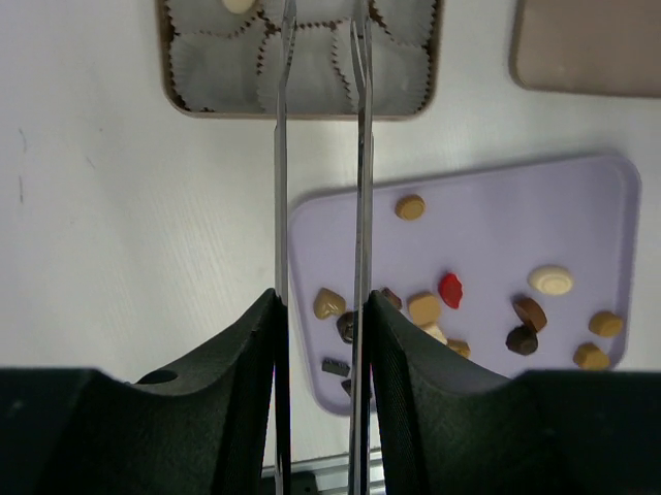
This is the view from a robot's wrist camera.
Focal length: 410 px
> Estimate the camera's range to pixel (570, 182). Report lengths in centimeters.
I'd estimate 34.7 centimeters.
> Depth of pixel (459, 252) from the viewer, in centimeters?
36.2 centimeters from the camera.
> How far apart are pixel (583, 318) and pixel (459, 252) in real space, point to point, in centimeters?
Somewhere around 14.5 centimeters.
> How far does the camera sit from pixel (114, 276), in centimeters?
Somewhere near 36.0 centimeters.
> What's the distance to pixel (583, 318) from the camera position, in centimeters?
About 38.6 centimeters.
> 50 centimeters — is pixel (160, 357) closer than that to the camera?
Yes
